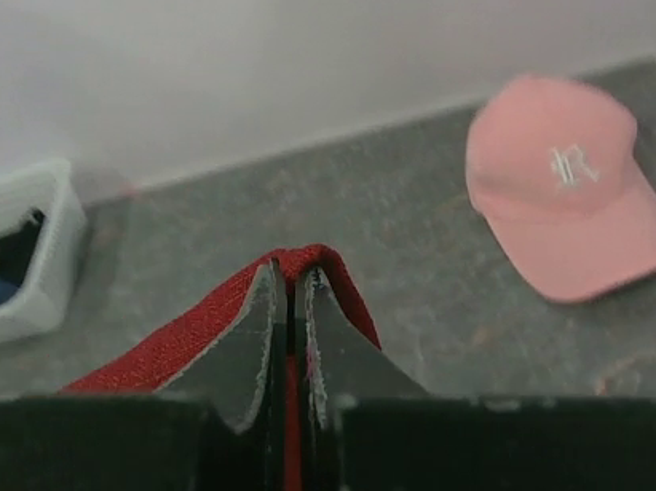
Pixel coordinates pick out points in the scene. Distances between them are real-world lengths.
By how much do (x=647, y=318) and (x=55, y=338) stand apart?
67.8 centimetres

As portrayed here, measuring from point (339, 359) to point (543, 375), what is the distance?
0.527 metres

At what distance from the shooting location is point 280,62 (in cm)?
77.1

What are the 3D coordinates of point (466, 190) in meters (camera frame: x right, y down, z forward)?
(0.159, -0.064, 0.723)

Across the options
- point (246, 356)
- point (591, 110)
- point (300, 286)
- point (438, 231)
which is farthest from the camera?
point (438, 231)

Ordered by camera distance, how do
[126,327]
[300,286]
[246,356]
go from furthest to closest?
[126,327], [300,286], [246,356]

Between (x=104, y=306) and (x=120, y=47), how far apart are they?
33.3 cm

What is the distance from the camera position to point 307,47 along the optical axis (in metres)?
0.754

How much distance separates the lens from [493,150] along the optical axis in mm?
635

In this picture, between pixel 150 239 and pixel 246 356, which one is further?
pixel 150 239

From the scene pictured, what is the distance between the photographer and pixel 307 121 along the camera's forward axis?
33.38 inches

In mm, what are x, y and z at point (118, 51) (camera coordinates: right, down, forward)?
(-263, -243, 755)

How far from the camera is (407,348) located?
63.1cm

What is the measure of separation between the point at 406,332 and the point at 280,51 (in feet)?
1.227

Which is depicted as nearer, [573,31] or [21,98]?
[573,31]

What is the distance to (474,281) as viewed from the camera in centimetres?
65.1

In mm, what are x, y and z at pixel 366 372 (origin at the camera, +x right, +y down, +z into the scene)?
(5, 17, 86)

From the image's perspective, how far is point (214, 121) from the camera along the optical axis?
0.846 m

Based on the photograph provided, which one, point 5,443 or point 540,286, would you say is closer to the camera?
point 5,443

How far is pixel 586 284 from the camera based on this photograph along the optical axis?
584 millimetres

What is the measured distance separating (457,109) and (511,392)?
38.8cm

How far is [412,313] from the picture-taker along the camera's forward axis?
653 mm

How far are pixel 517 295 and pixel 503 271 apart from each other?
0.102 feet
